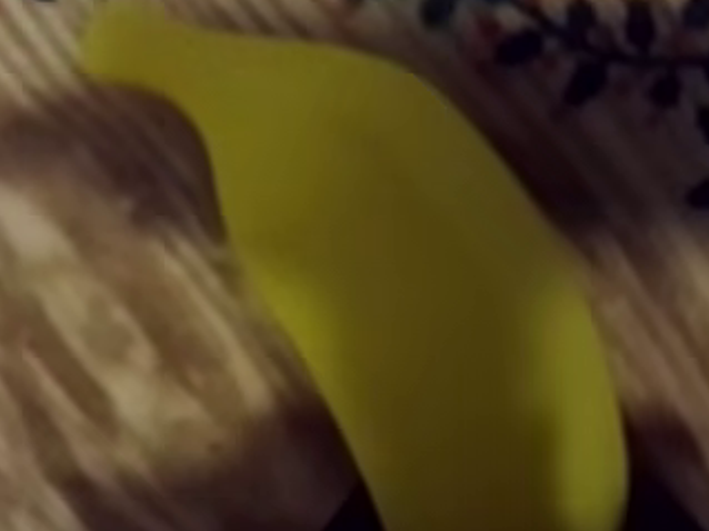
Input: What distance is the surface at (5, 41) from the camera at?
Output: The range from the camera to the surface at (5, 41) is 15.7 cm.
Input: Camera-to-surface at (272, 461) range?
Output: Measured from the camera, the surface at (272, 461) is 16.9 cm away.
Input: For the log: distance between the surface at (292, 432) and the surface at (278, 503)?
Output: The Euclidean distance from the surface at (292, 432) to the surface at (278, 503) measures 1.8 cm.
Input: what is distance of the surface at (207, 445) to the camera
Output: From the viewpoint of this photo, the surface at (207, 445) is 17.2 cm away.
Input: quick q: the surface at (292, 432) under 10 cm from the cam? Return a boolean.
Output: False
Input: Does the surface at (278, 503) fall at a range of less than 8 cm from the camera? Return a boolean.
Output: False
